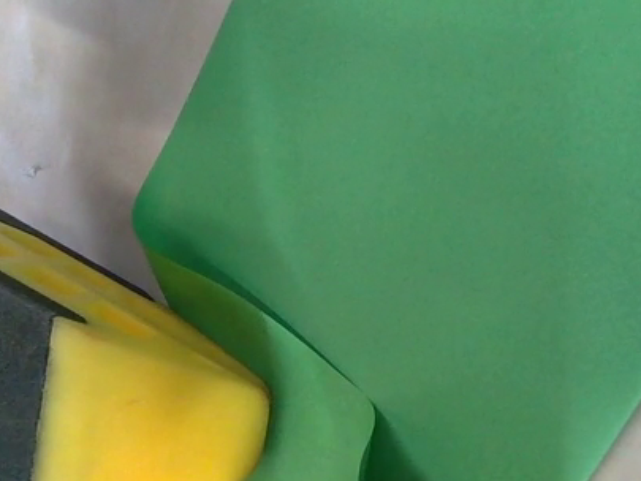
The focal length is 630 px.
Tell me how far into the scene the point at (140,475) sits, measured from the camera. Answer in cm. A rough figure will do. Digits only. 9
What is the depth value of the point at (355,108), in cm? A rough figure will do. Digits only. 10
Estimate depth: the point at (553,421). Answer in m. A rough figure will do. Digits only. 0.08
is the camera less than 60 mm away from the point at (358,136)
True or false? False.
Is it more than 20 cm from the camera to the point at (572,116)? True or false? False.
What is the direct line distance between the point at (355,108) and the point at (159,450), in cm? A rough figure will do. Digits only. 6
